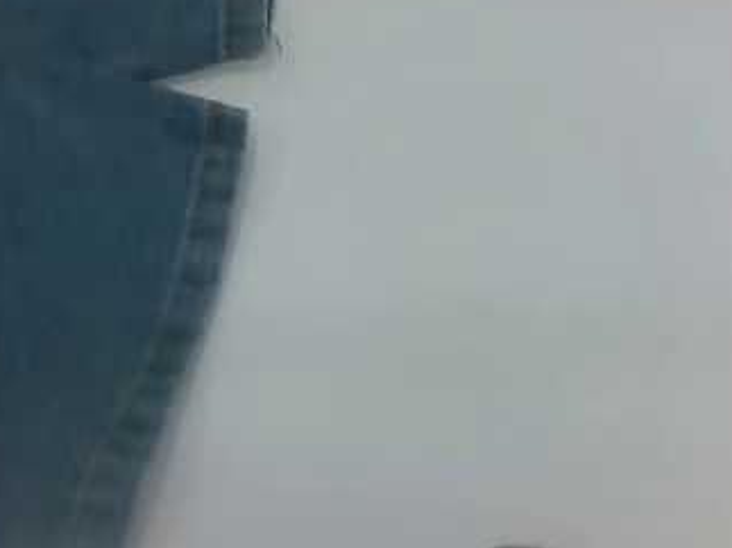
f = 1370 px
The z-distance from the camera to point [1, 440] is 18.0 inches.
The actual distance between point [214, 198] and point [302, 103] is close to 2.3 inches.
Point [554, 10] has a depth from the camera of 22.4 inches.
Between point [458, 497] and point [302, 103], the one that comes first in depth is point [458, 497].
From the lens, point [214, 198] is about 20.2 inches away.
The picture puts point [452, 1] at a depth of 22.5 inches.
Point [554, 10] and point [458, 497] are 8.8 inches apart.
